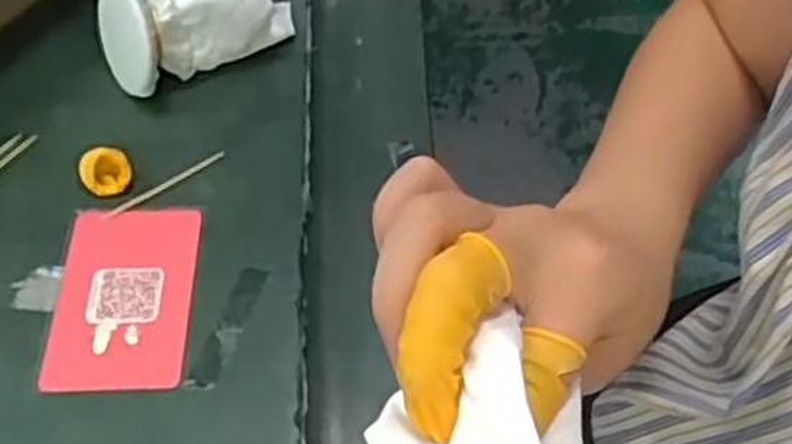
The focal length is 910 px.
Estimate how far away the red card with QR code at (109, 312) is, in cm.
37.1
